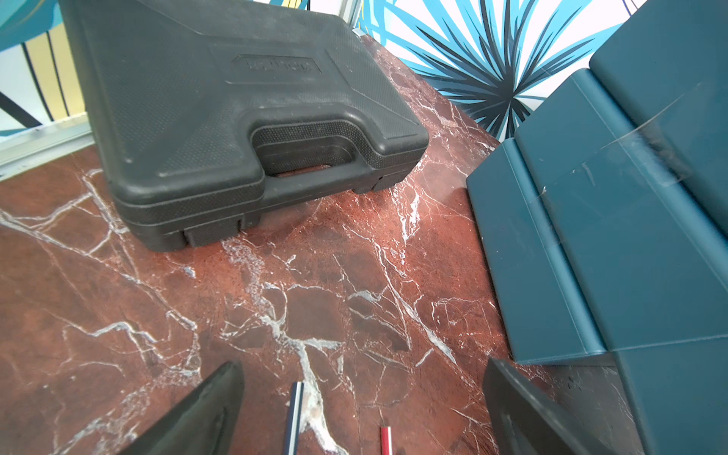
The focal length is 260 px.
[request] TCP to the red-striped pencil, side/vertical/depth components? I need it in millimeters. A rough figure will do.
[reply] 14 mm to the right; 96 mm down; 29 mm forward
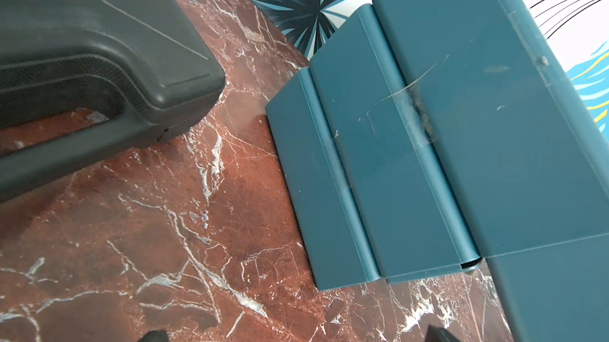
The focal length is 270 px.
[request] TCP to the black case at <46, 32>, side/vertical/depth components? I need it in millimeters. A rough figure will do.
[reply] 124 mm to the left; 92 mm up; 89 mm forward
